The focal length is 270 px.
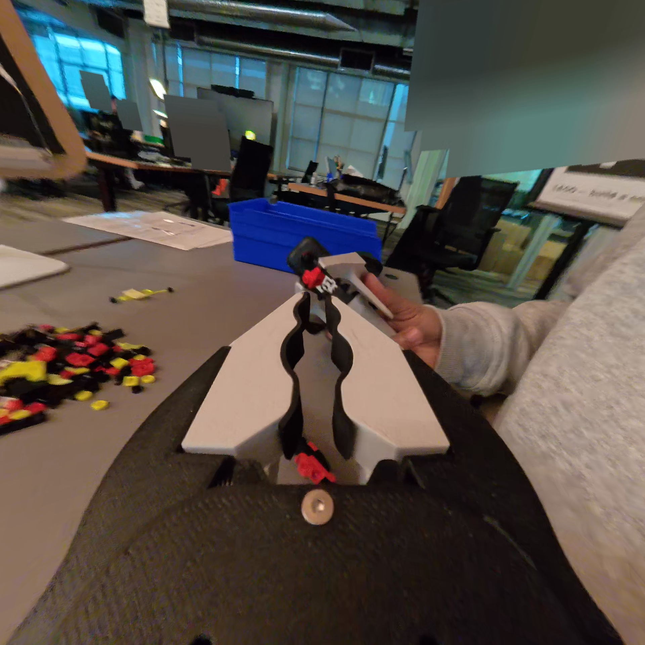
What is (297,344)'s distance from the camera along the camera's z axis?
102mm

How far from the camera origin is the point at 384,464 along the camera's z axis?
0.06 meters

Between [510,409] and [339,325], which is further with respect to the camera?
[510,409]

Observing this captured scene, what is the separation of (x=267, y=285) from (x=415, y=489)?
0.43 meters

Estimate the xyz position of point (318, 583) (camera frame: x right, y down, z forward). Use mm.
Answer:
(-1, 40, 41)

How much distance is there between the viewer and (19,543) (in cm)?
13.2

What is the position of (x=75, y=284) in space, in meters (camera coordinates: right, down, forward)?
(-0.316, -0.048, 0.347)

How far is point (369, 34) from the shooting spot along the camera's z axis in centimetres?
398.1

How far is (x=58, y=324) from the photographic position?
0.905 feet

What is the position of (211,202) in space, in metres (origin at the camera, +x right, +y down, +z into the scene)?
(-0.961, -1.043, 2.349)

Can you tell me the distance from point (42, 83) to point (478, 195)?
2.47 m

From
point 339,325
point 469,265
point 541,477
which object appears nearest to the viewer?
point 339,325

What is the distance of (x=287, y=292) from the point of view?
44.8cm

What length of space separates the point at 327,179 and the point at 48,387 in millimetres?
2488

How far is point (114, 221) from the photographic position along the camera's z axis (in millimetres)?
605

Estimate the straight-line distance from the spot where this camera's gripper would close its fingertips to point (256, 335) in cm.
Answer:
6.0

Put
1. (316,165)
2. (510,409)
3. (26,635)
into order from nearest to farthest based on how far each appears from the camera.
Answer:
(26,635), (510,409), (316,165)

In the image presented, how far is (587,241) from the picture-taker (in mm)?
1695

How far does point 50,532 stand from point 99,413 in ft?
0.26

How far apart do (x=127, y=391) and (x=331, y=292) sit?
0.621 feet

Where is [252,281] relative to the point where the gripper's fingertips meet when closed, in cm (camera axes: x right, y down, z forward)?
(-12.0, -5.6, 31.0)

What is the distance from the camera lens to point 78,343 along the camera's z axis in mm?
243

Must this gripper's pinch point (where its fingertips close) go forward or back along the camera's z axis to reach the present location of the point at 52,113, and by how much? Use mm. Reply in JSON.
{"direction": "forward", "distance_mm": 177}

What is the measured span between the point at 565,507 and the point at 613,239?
0.24m

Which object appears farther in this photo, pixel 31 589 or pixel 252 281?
pixel 252 281

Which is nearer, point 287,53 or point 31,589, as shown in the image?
point 31,589

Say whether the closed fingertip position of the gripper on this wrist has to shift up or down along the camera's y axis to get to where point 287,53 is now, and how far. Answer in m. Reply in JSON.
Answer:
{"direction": "up", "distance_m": 4.888}
